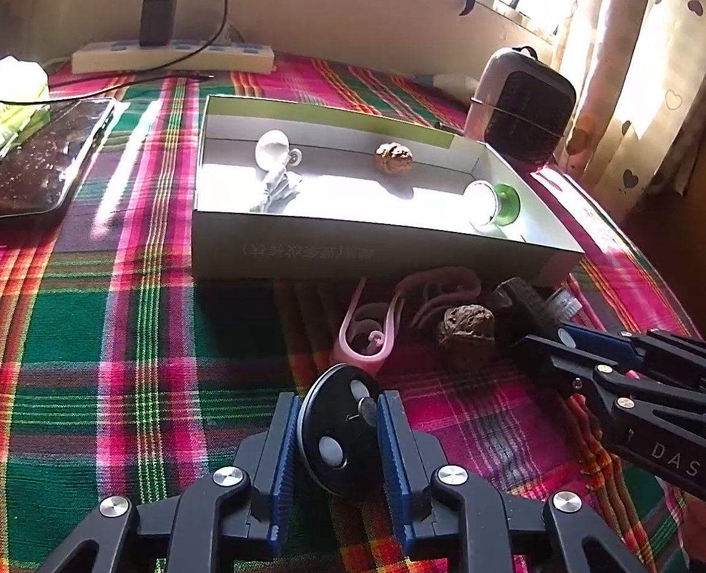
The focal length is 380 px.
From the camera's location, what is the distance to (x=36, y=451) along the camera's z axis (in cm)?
8.7

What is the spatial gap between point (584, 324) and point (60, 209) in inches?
13.57

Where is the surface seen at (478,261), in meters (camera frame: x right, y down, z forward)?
(0.068, -0.014, 0.198)

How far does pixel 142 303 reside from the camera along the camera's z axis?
0.143 meters

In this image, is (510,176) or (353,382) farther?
(510,176)

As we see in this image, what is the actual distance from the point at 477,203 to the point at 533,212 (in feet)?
0.165

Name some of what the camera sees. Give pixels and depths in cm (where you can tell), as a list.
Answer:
- black disc (338,435): 10.6 cm
- heart-patterned curtain (646,41)

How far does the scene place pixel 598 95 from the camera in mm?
456

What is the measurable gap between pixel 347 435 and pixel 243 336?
64 mm

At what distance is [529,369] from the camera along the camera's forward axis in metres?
0.170

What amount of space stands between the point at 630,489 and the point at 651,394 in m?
0.089

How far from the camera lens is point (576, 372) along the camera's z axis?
0.141 metres

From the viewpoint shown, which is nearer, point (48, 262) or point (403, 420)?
point (403, 420)

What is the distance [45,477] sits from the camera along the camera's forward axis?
83 millimetres

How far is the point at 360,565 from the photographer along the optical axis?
9.9cm

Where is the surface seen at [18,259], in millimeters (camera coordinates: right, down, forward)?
(-164, -16, 133)

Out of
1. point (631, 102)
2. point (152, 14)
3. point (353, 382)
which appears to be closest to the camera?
point (353, 382)

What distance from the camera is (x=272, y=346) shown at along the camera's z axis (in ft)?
0.492
